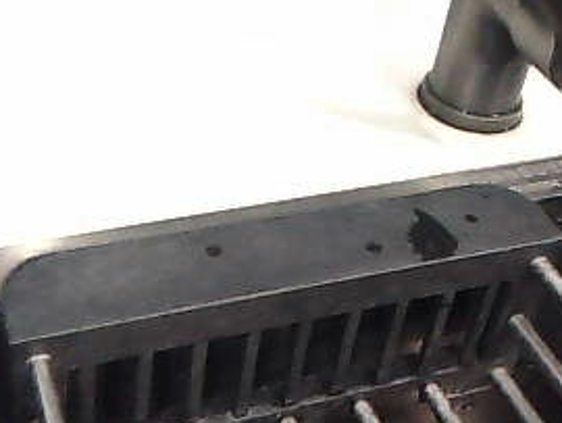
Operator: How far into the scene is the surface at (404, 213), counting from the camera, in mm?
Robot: 370 millimetres
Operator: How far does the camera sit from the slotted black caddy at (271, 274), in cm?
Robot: 34 centimetres
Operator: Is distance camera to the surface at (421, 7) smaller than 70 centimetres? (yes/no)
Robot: yes
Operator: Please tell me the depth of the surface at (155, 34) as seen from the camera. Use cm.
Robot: 43 centimetres
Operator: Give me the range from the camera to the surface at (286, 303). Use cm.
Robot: 34 centimetres
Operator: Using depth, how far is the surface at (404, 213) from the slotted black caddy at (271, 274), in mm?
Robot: 65 millimetres
